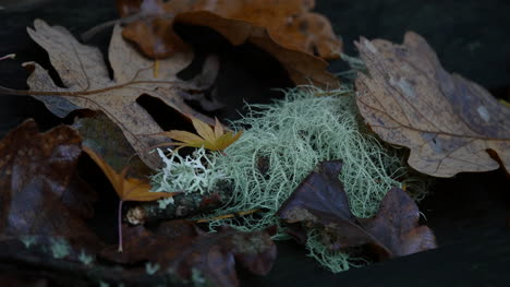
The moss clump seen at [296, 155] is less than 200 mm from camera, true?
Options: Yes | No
No
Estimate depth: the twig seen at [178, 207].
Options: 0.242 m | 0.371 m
0.371 m
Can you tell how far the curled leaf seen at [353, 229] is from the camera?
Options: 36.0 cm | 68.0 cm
36.0 cm
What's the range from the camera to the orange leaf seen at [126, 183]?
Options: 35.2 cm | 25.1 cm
35.2 cm
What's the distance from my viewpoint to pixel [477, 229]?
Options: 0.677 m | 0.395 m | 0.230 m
0.395 m
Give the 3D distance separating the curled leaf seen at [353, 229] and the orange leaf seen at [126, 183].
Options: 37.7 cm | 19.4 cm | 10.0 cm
10.0 cm
